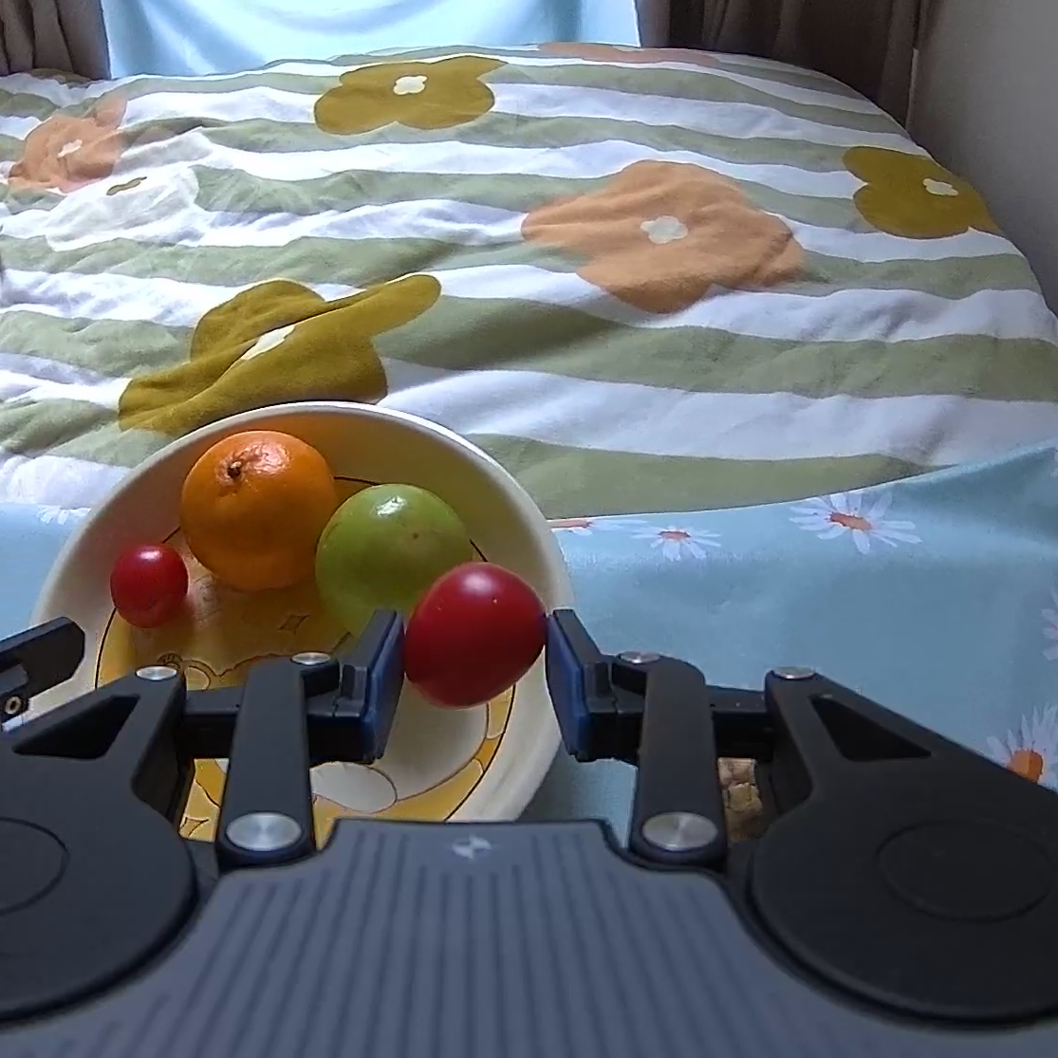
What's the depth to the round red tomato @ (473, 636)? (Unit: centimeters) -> The depth is 13.5 centimeters.
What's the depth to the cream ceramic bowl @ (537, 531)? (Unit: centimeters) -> The depth is 23.8 centimeters.
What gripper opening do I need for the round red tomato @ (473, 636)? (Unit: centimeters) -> The round red tomato @ (473, 636): about 3.1 centimeters.
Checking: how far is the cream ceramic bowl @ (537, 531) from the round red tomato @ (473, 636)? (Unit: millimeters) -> About 106 millimeters apart.
